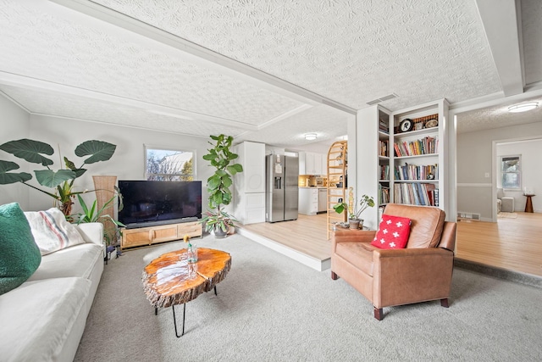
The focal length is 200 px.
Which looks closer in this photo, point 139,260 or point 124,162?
point 139,260

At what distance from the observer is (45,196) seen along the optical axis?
11.1 ft

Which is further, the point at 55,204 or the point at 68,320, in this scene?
the point at 55,204

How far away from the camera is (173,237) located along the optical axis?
3.94 m

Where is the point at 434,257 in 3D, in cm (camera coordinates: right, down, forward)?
(148, 69, 179)

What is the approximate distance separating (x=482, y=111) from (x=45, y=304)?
587 centimetres

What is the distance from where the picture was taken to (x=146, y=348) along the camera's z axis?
143 cm

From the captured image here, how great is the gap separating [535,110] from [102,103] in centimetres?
707

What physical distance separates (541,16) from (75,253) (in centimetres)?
448

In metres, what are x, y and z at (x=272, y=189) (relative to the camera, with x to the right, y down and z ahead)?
(0.03, 0.23, 5.27)

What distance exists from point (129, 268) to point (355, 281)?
2955mm

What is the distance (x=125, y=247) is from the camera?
140 inches

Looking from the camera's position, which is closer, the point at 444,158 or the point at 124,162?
the point at 444,158

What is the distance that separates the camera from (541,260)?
8.35ft

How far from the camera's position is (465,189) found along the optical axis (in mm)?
5180

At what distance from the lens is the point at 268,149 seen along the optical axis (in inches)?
237

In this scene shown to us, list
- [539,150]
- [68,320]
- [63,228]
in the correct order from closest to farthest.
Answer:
[68,320] → [63,228] → [539,150]

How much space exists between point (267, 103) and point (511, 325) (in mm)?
3424

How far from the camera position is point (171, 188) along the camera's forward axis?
4074 millimetres

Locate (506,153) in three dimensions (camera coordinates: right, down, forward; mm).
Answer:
(8249, -951, 6953)

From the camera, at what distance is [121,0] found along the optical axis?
1300 mm

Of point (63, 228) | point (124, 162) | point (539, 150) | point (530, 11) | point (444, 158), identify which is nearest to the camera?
point (530, 11)

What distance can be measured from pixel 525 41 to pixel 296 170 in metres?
4.39
